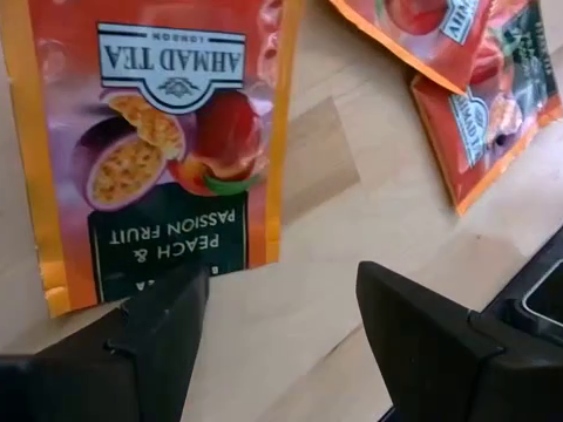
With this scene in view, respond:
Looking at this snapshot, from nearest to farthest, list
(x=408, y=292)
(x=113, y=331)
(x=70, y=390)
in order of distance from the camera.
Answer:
(x=70, y=390)
(x=113, y=331)
(x=408, y=292)

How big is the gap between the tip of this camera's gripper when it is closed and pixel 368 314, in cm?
2.4

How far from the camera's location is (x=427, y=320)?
2.95 inches

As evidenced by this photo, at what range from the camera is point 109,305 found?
0.278 feet

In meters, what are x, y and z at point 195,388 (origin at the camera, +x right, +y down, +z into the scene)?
(-0.023, 0.048, 0.100)

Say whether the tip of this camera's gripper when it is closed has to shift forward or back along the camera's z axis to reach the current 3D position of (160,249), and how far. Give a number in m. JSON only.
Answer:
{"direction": "back", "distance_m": 0.021}

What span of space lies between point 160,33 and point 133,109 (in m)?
0.02

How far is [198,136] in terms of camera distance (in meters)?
0.09

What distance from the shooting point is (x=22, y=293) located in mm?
74

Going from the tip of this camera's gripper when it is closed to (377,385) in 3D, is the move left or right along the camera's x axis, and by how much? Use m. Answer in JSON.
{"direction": "right", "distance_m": 0.033}

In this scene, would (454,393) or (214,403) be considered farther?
(214,403)

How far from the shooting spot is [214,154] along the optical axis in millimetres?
90

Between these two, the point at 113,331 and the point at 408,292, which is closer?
the point at 113,331

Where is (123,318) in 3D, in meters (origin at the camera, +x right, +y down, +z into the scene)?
(-0.028, 0.019, 0.066)

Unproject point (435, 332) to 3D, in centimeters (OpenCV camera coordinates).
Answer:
(2.8, 2.3, 7.2)

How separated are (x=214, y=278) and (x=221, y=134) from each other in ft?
0.12

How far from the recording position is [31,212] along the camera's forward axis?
72 mm

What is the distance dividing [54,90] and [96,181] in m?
0.02

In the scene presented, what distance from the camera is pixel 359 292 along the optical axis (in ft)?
0.35

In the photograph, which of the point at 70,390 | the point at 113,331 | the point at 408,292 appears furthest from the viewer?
the point at 408,292

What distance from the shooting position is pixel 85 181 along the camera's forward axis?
7.6cm

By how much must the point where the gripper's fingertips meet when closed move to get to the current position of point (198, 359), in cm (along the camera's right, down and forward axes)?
(-2.4, 2.0, -1.0)

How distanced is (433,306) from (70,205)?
0.256 feet

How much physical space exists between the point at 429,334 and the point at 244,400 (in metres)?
0.06

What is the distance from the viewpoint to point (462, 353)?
0.213 feet

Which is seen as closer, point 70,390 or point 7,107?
point 70,390
